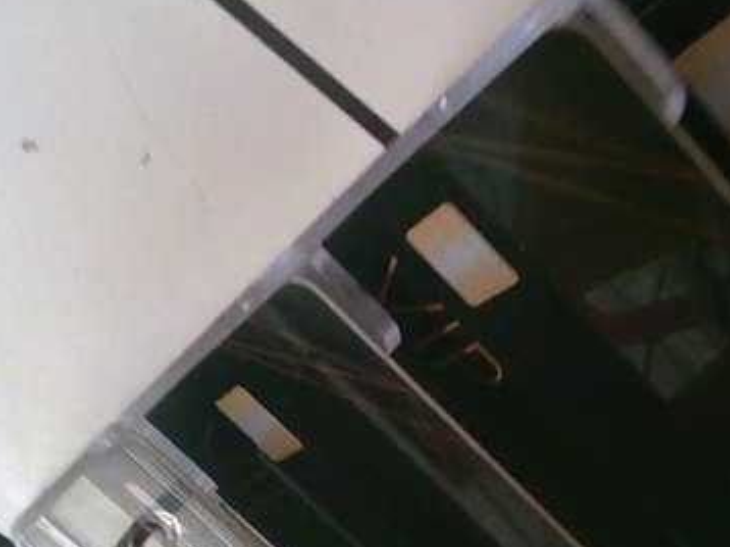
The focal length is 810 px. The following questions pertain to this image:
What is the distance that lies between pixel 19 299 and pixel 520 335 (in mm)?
96

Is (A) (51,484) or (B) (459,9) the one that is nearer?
(A) (51,484)

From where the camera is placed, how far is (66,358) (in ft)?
0.464

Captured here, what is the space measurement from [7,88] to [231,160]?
3.9 centimetres

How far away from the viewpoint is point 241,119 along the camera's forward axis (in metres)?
0.151

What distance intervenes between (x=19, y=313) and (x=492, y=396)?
0.092 meters

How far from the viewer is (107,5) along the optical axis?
0.148 metres

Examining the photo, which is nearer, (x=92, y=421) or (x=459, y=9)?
(x=92, y=421)

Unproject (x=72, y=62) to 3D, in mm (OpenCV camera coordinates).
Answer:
(-51, -36, 146)

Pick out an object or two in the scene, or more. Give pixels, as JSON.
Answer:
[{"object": "clear slotted tray", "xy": [139, 537]}, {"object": "credit cards", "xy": [578, 354]}]

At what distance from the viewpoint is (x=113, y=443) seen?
142 mm

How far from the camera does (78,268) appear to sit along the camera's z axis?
14.3 cm

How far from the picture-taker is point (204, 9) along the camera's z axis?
0.151m

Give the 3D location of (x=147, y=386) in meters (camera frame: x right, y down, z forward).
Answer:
(-0.038, 0.020, 0.144)

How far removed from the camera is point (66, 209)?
0.144 m

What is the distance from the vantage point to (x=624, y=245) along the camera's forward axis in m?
0.072

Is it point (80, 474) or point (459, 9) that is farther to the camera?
point (459, 9)
